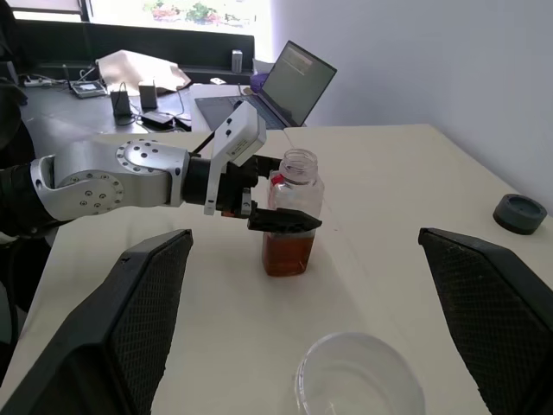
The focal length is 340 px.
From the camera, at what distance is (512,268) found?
0.071 meters

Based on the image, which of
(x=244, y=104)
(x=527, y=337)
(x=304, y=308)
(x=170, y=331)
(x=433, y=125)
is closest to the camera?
(x=527, y=337)

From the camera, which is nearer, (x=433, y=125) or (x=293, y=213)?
(x=293, y=213)

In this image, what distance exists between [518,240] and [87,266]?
60.8 cm

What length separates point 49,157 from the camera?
0.303 m

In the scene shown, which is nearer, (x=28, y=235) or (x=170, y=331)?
(x=170, y=331)

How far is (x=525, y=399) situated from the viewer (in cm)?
6.3

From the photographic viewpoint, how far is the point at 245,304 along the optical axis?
38.2 centimetres

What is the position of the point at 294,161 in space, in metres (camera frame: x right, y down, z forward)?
(0.022, -0.046, 0.339)

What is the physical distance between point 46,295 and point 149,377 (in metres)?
0.370

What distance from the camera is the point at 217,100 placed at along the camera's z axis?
112.4 centimetres

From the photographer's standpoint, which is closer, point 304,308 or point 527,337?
point 527,337

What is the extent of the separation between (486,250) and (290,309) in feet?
1.075

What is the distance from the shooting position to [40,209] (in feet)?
0.972

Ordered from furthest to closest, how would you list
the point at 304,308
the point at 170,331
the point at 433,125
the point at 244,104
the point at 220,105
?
the point at 220,105, the point at 433,125, the point at 304,308, the point at 244,104, the point at 170,331

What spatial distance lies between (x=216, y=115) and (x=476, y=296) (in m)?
1.034

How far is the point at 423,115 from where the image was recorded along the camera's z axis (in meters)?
0.857

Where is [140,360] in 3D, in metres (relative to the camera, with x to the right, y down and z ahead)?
(-0.026, 0.030, 0.066)

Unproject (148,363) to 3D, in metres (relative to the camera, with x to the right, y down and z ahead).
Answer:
(-0.025, 0.032, 0.069)

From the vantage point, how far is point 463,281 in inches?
3.17

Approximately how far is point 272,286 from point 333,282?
7.7 cm

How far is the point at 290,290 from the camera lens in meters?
0.404

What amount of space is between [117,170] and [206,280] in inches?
6.72
